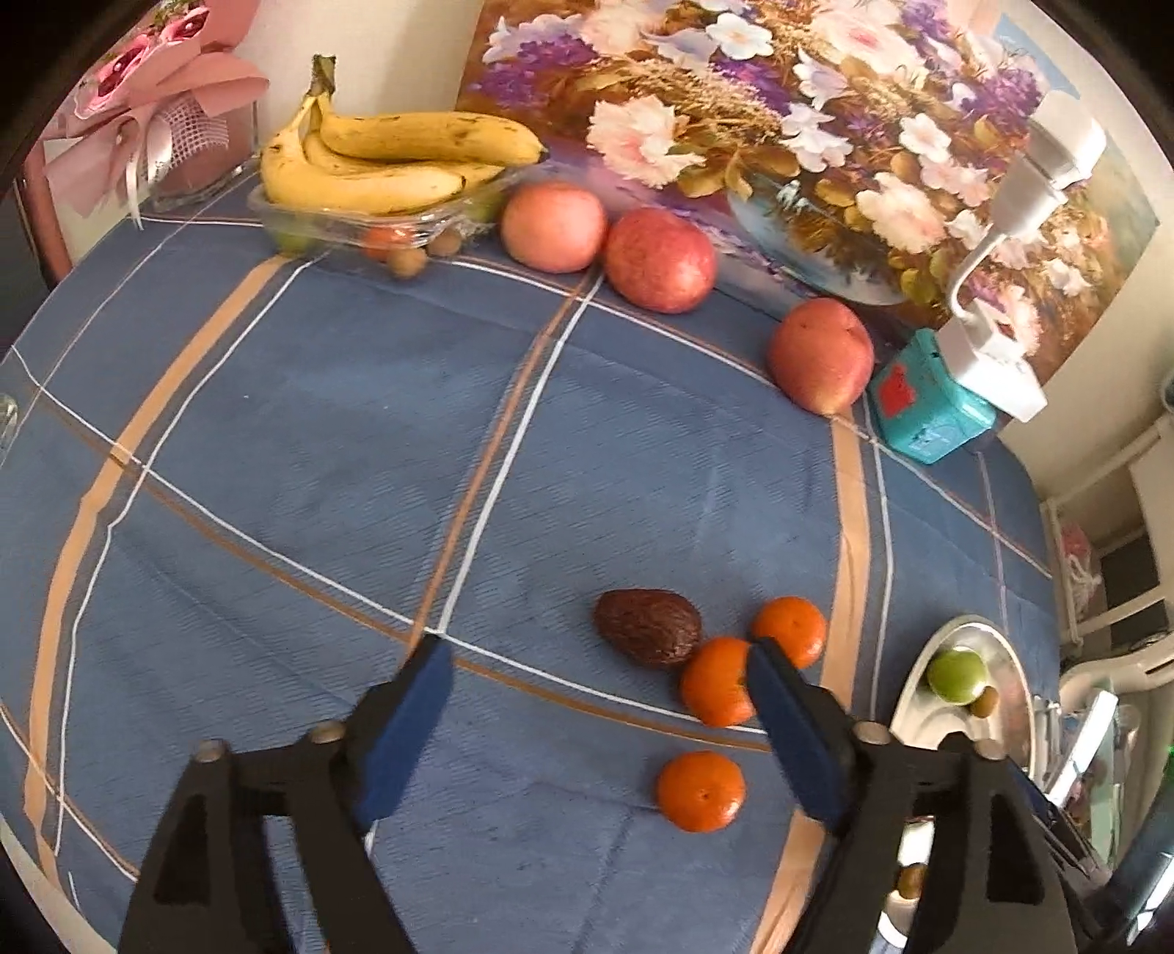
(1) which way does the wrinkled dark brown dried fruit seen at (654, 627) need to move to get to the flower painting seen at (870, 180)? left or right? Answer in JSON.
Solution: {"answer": "right"}
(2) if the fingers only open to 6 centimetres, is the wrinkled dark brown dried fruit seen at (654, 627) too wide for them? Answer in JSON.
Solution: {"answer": false}
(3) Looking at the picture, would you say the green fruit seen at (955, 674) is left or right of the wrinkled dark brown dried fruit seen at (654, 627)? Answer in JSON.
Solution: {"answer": "right"}
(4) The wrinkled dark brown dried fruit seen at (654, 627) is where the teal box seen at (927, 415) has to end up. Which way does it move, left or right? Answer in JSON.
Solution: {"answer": "left"}
